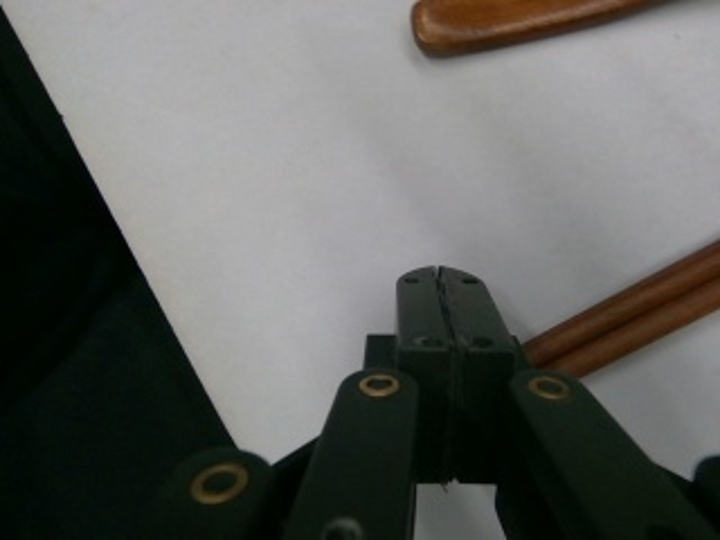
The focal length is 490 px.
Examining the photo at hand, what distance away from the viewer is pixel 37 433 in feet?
0.660

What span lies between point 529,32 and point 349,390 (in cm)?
10.7

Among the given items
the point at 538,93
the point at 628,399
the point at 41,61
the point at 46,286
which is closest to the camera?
the point at 628,399

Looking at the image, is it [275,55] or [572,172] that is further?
[275,55]

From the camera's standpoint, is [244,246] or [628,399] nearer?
[628,399]

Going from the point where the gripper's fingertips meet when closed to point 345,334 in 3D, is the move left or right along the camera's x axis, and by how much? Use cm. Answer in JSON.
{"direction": "left", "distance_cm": 1.8}

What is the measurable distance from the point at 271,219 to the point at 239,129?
0.091ft

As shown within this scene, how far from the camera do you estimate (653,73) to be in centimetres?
11.8

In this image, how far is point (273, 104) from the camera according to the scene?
131 mm

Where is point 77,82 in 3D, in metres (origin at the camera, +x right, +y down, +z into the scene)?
(-0.080, -0.053, 0.143)

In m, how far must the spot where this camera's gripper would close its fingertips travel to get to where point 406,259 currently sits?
0.010

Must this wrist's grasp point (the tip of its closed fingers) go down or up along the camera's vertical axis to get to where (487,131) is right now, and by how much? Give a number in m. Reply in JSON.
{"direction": "up", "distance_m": 0.041}

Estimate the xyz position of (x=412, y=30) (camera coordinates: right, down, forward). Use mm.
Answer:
(14, -62, 126)

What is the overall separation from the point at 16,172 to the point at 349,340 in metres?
0.226

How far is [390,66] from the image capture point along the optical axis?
0.129 m

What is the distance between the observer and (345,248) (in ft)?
0.385

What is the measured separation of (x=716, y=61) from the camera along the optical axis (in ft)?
0.381

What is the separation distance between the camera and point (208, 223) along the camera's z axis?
4.90 inches

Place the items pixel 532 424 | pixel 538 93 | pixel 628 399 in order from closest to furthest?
pixel 532 424 → pixel 628 399 → pixel 538 93

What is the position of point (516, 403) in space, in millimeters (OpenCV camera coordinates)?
(21, 18, 64)

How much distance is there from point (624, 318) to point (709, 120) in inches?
2.15

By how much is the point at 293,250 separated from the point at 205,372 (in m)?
0.034

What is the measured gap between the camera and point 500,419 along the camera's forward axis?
2.83 inches

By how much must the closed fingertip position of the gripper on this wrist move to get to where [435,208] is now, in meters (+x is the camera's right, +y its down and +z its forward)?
(0.003, -0.021, 0.005)

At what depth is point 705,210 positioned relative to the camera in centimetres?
10.7

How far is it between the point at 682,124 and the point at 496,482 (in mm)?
97

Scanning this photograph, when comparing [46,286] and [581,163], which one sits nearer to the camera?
[581,163]
